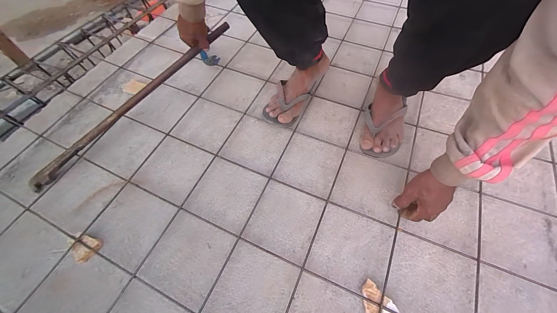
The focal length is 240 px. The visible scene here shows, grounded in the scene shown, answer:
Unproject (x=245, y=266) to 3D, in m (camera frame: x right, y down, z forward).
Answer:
(-0.067, 0.225, 0.486)

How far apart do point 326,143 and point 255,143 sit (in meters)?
0.19

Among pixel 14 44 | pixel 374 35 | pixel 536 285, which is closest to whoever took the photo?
pixel 536 285

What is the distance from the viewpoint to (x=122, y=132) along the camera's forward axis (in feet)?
2.18

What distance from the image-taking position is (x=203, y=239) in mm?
513

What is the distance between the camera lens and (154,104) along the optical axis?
72.5cm

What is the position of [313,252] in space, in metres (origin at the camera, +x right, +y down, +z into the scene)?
(0.072, 0.197, 0.492)

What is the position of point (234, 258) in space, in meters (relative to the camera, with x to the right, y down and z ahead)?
(-0.090, 0.211, 0.491)

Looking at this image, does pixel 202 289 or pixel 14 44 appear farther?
pixel 14 44

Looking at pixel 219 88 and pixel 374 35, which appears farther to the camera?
pixel 374 35

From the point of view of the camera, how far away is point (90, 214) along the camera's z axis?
549 mm

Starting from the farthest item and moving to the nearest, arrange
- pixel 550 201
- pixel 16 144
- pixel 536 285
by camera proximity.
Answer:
pixel 16 144, pixel 550 201, pixel 536 285

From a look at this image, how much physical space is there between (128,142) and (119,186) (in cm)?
13.1

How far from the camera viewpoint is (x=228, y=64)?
2.601 ft

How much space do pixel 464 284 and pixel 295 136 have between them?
0.47 meters

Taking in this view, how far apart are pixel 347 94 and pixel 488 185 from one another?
41.5 centimetres

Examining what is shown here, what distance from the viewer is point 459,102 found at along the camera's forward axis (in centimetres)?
70.0

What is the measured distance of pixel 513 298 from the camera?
445 mm

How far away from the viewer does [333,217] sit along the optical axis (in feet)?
1.73

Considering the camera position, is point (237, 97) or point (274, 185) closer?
point (274, 185)

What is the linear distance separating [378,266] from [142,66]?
3.002 ft

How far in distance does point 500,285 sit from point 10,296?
958 mm

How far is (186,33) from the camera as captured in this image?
0.60 metres
